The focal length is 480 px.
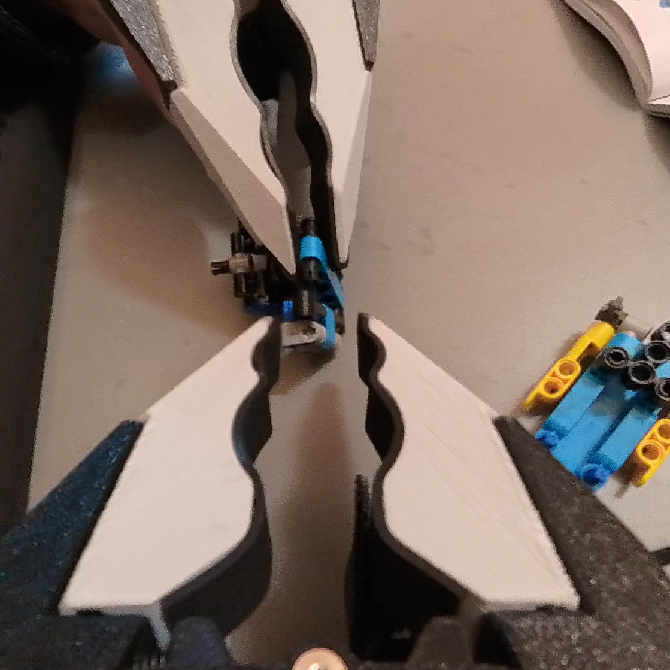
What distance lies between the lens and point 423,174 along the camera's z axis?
0.223m

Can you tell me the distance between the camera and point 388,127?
0.240 m

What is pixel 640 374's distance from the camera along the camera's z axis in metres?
0.149

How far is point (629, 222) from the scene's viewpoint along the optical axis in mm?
196

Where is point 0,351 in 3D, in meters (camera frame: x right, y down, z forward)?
(-0.135, 0.007, 0.191)

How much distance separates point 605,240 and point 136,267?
199 mm

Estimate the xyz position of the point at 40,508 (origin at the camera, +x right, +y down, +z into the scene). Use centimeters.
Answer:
(-4.7, 2.8, 7.3)

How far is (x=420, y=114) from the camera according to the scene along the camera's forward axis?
241 millimetres

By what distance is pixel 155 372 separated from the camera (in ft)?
0.636

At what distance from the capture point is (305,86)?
165mm

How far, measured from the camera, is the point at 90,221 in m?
0.240

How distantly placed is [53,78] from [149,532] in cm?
30.1

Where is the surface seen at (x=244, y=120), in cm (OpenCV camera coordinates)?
(-2.8, -6.5, 15.2)

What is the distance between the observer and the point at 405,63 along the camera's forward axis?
0.853 ft
